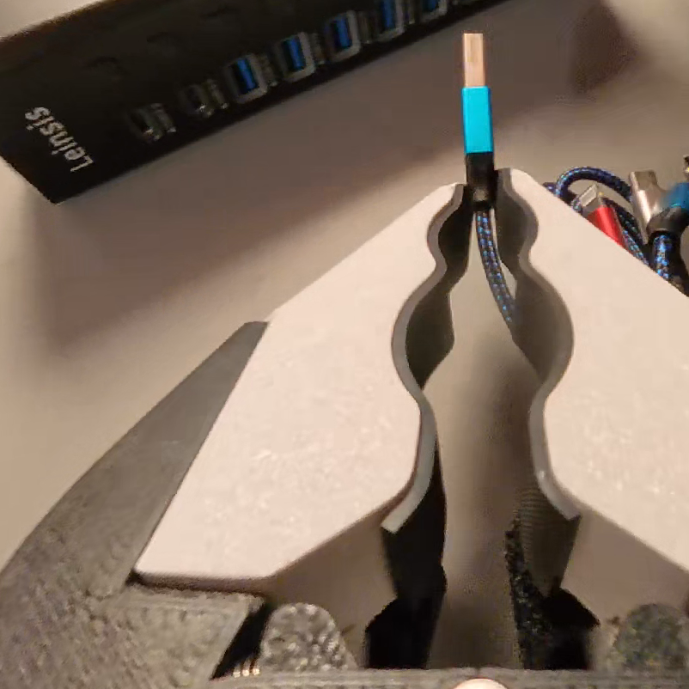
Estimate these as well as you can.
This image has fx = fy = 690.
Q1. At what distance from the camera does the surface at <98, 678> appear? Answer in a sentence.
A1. From the viewpoint of this photo, the surface at <98, 678> is 66 mm away.

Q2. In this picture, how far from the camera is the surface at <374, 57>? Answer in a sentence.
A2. The depth of the surface at <374, 57> is 188 mm.

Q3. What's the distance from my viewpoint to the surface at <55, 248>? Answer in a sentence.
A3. Measured from the camera, the surface at <55, 248> is 188 mm away.

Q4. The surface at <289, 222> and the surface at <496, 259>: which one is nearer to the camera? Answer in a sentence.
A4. Between the surface at <496, 259> and the surface at <289, 222>, the nearer to the camera turns out to be the surface at <496, 259>.

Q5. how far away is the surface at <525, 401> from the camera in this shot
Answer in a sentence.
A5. The depth at the surface at <525, 401> is 160 mm.

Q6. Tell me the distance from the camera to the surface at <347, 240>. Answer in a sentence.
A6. The photo places the surface at <347, 240> at a depth of 177 mm.

